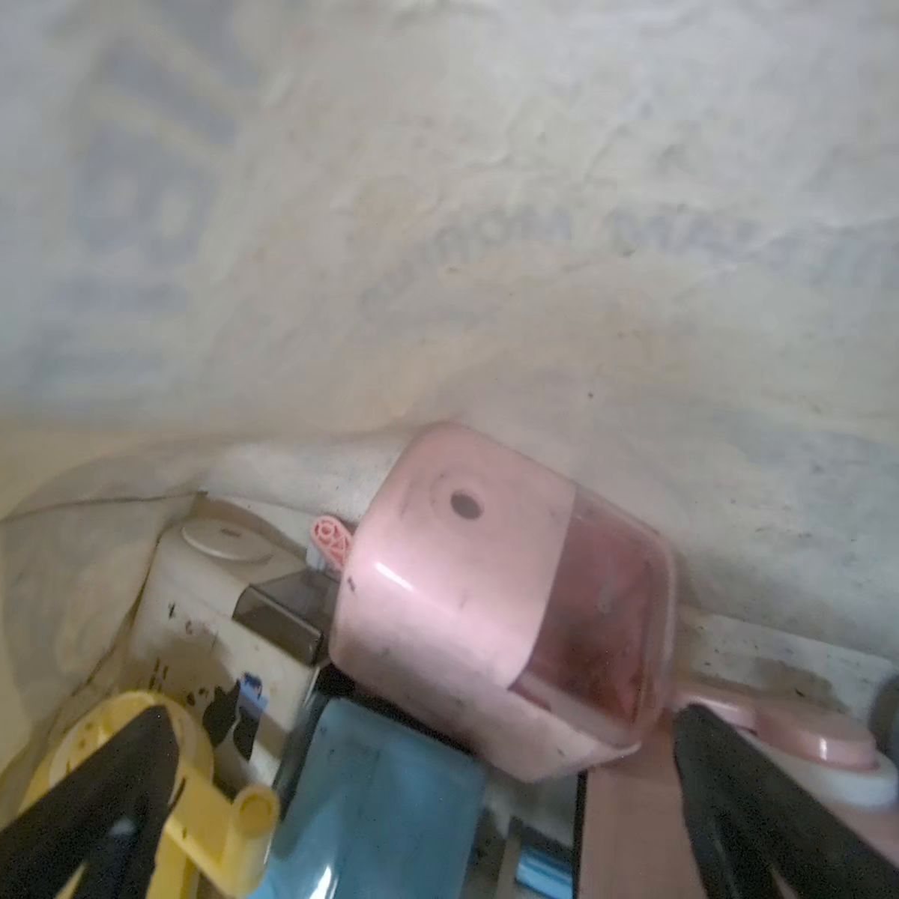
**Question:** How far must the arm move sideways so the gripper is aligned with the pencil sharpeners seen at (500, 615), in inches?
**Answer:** Right: 0.6 inches

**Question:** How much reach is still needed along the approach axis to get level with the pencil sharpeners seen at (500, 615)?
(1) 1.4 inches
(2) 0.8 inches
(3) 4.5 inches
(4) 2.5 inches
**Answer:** (2) 0.8 inches

